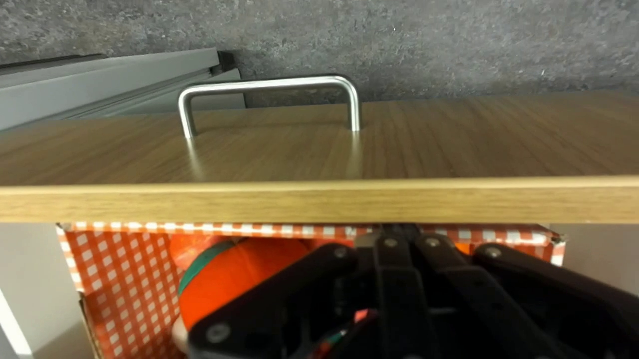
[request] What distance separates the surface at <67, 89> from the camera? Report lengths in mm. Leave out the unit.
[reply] 434
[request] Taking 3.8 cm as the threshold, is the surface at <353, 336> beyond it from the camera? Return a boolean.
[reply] true
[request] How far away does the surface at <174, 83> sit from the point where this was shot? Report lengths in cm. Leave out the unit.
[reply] 66.9
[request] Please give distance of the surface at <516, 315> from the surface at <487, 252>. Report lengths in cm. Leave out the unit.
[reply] 3.7
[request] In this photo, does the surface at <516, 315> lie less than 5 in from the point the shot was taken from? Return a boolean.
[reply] true
